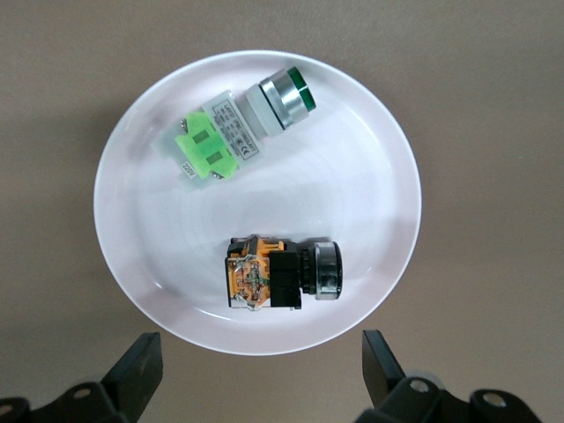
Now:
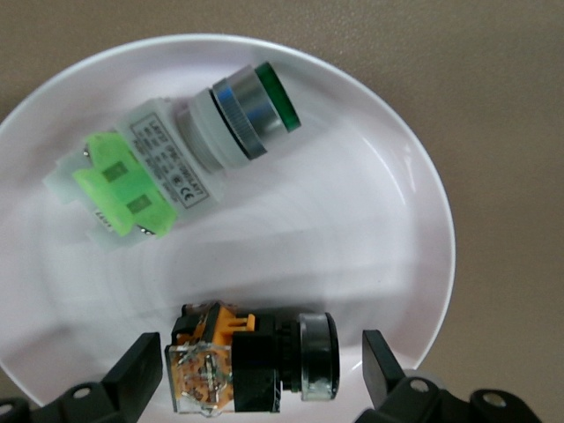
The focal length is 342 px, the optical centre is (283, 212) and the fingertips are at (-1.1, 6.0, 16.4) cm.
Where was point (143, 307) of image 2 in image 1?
[203, 239]
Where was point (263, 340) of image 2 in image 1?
[290, 255]
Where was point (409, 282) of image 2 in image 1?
[390, 223]
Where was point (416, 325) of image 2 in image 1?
[394, 253]
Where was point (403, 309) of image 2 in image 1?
[386, 242]
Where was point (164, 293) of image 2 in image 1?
[218, 229]
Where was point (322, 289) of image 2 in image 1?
[330, 226]
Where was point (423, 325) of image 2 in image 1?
[399, 254]
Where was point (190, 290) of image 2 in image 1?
[237, 227]
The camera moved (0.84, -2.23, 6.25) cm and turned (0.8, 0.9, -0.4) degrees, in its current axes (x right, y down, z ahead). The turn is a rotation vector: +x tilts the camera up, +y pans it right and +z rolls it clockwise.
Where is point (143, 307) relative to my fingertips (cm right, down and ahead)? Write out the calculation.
Match in image 1: (203, 239)
Lens distortion: small
Without the rotation = (203, 239) rotated by (-0.8, -0.9, 0.4) degrees = (197, 243)
Disparity in y = 243 - 307 = -64 px
Pixels from centre = 243 - 212 = 31 px
Depth = (focal length * move down - pixels from centre * move ahead) / disparity = (342 * (-2.23) - 31 * 6.25) / (-64) = (-762.66 - 193.75) / (-64) = -956.41 / (-64) = 14.9 cm
Right of the camera = (x - centre x) * depth / focal length = (143 - 283) * 14.9 / 342 = -6.1 cm
Down from the camera = (y - centre y) * depth / focal length = (307 - 212) * 14.9 / 342 = 4.1 cm
From the fingertips = (right, down, depth) - fingertips = (-6.1, 4.1, 14.9) - (-1.1, 6.0, 16.4) = (-5.0, -1.9, -1.5) cm
Between the fingers? no
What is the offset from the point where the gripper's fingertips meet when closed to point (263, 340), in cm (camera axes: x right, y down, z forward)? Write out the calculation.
Match in image 1: (290, 255)
Lens distortion: small
Without the rotation = (290, 255) rotated by (-0.8, -0.9, 0.4) degrees = (284, 260)
Disparity in y = 260 - 340 = -80 px
Pixels from centre = 260 - 212 = 48 px
Depth = (focal length * move down - pixels from centre * move ahead) / disparity = (342 * (-2.23) - 48 * 6.25) / (-80) = (-762.66 - 300) / (-80) = -1062.66 / (-80) = 13.3 cm
Right of the camera = (x - centre x) * depth / focal length = (263 - 283) * 13.3 / 342 = -0.8 cm
Down from the camera = (y - centre y) * depth / focal length = (340 - 212) * 13.3 / 342 = 5.0 cm
From the fingertips = (right, down, depth) - fingertips = (-0.8, 5.0, 13.3) - (-1.1, 6.0, 16.4) = (0.3, -1.0, -3.1) cm
Between the fingers? maybe
